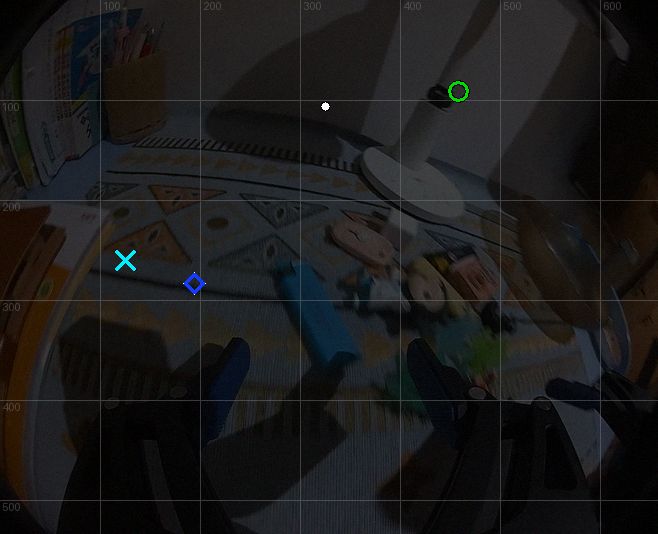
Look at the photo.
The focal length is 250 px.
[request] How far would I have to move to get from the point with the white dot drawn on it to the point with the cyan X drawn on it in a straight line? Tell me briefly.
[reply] 33.4 cm
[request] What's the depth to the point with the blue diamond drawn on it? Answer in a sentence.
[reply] That's 15.7 cm.
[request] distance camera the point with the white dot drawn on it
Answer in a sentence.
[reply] It's roughly 32.0 cm from the lens.
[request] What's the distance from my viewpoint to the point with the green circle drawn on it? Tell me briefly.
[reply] Roughly 27.7 cm.
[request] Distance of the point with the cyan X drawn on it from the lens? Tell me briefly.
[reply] 14.7 cm from the camera.
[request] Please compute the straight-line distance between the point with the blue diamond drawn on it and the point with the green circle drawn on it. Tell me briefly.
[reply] Approximately 43.3 cm.
